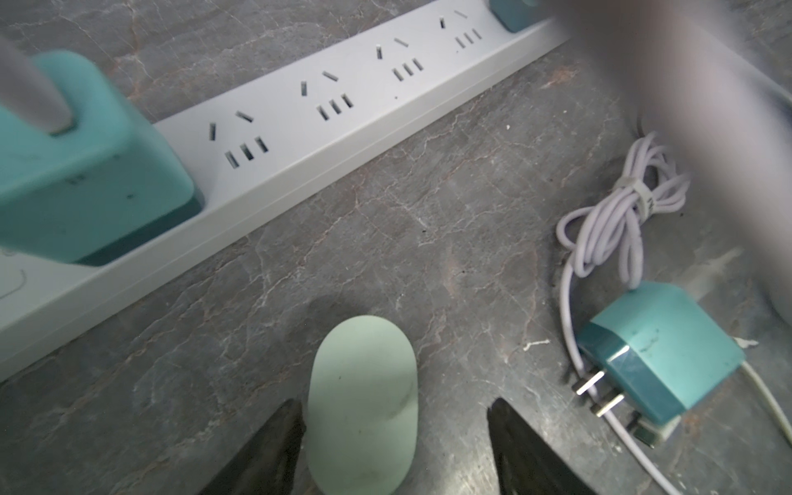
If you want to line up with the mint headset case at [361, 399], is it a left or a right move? left
